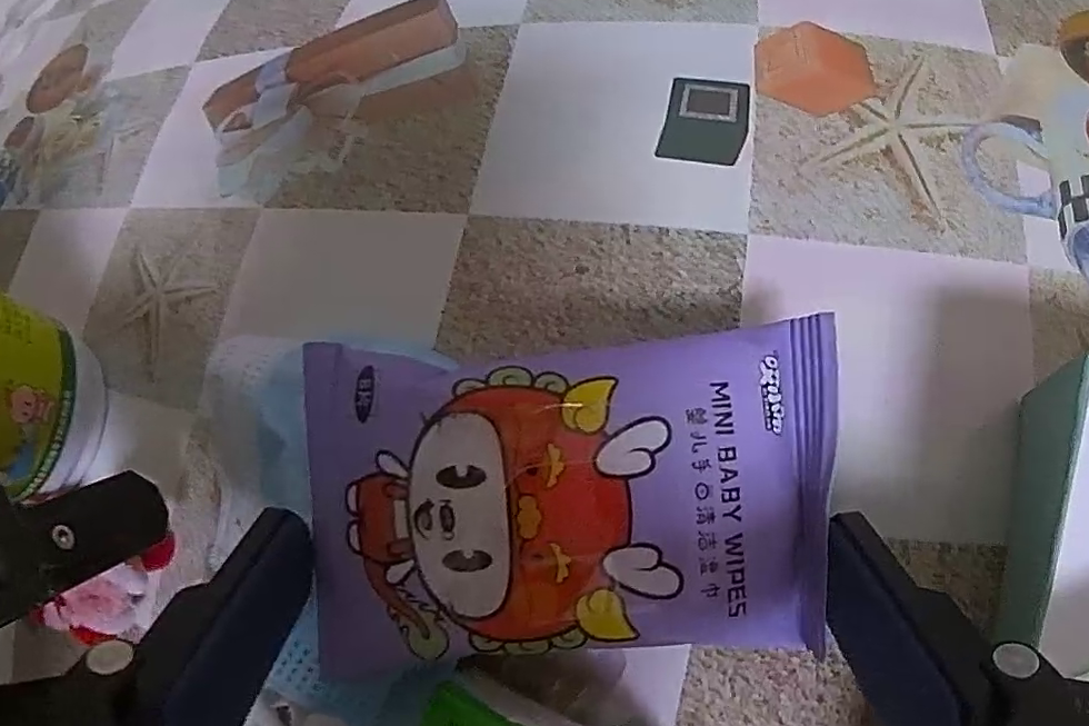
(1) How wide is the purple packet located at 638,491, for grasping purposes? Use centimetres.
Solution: About 4.9 centimetres.
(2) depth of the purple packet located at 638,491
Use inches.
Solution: I'd estimate 4.2 inches.
